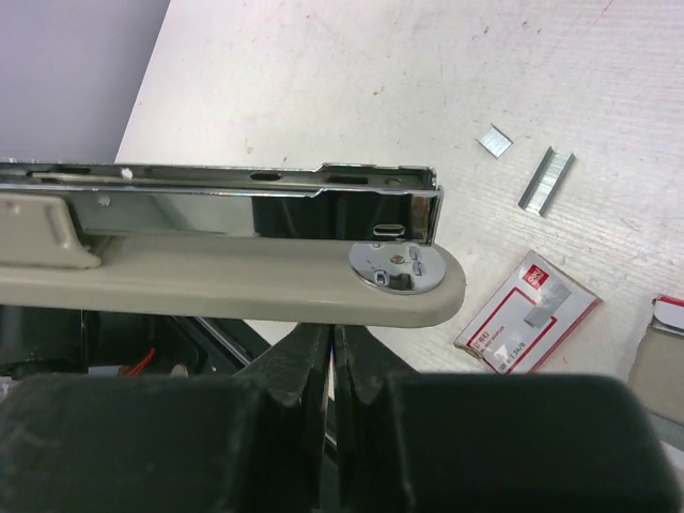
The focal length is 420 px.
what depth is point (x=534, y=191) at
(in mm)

Somewhere near 233 mm.

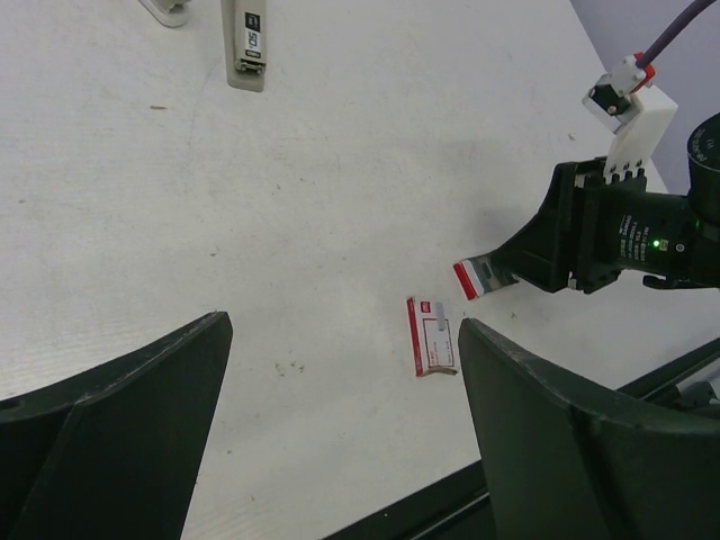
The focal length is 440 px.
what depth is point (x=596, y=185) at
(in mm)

Somewhere near 309 mm.

